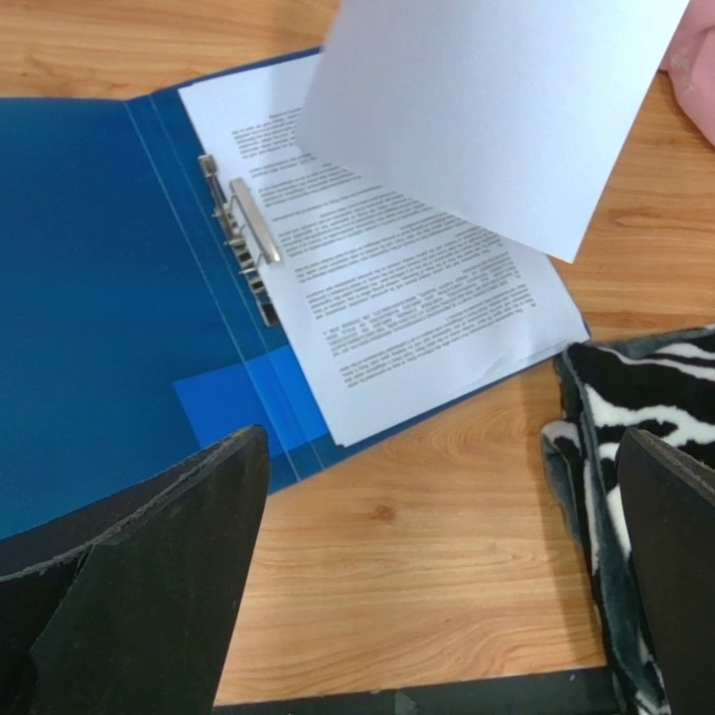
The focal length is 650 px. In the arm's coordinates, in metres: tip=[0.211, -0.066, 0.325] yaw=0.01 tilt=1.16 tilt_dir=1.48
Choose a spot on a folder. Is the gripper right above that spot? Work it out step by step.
Folder: at (47, 344)
Spot straight below the gripper: (339, 509)
Offset right in the image ≈ -0.201 m
Offset up in the image ≈ 0.104 m
Image right, in the arm's axes = (cos(yaw), sin(yaw)) = (cos(0.01), sin(0.01)) = (1.000, 0.010)
Image up, in the arm's axes = (-sin(yaw), cos(yaw)) = (-0.010, 1.000)
Move = offset right × image right + offset up × image up = -0.201 × (1.000, 0.010) + 0.104 × (-0.010, 1.000) = (-0.202, 0.102) m
Goal = tip + move = (0.211, -0.066) + (-0.202, 0.102) = (0.009, 0.036) m
Length of the move = √((-0.202)² + 0.102²) = 0.226 m
Lined up (within 0.02 m)? 0.226 ≥ 0.02, so no
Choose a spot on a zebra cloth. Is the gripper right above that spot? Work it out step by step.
Zebra cloth: at (713, 385)
Spot straight below the gripper: (339, 509)
Offset right in the image ≈ 0.274 m
Offset up in the image ≈ 0.096 m
Image right, in the arm's axes = (cos(yaw), sin(yaw)) = (cos(0.01), sin(0.01)) = (1.000, 0.010)
Image up, in the arm's axes = (-sin(yaw), cos(yaw)) = (-0.010, 1.000)
Move = offset right × image right + offset up × image up = 0.274 × (1.000, 0.010) + 0.096 × (-0.010, 1.000) = (0.273, 0.099) m
Goal = tip + move = (0.211, -0.066) + (0.273, 0.099) = (0.484, 0.033) m
Length of the move = √(0.273² + 0.099²) = 0.290 m
Lined up (within 0.02 m)? 0.290 ≥ 0.02, so no
